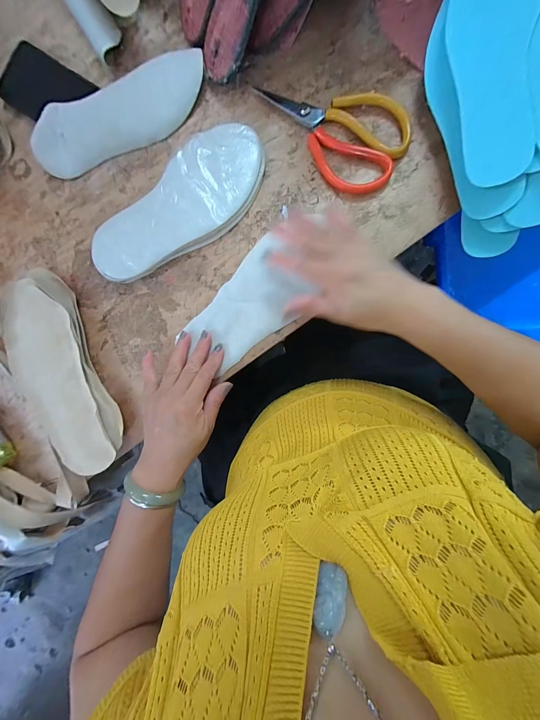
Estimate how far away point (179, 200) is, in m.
0.323
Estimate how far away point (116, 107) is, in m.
0.334
